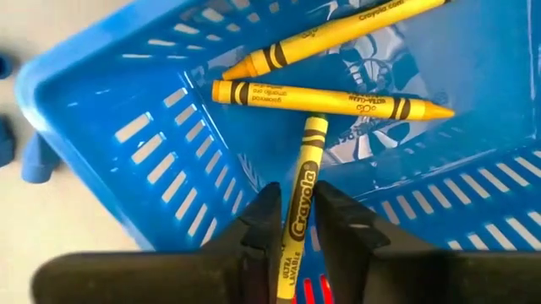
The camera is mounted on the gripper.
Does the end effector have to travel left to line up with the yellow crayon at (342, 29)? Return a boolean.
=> false
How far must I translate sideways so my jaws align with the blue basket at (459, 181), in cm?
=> 7.1 cm right
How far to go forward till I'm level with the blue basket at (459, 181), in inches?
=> 0.4 in
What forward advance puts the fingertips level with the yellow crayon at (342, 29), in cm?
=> 0.6 cm
